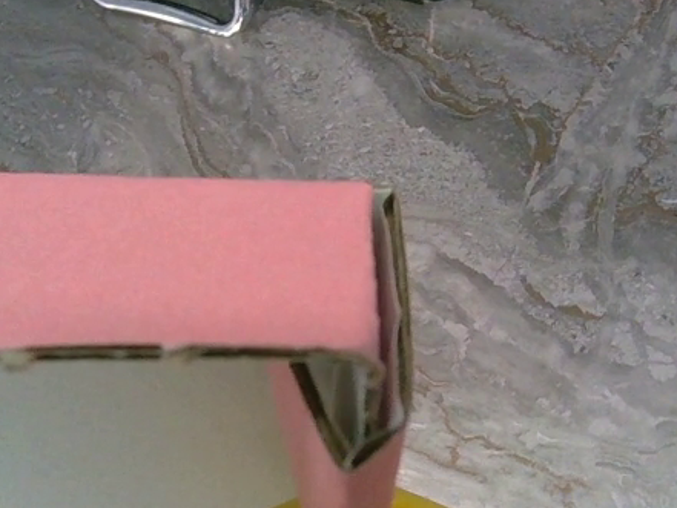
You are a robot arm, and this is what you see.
Prompt: What distance separates the surface at (x=521, y=439) from the surface at (x=593, y=97)?
Response: Roughly 16.7 centimeters.

Prompt: How much distance separates the camera from the surface at (x=52, y=318)?
Response: Approximately 5.0 centimeters.

Prompt: the surface at (x=5, y=37) vs the surface at (x=593, y=97), which is further away
Response: That would be the surface at (x=5, y=37).

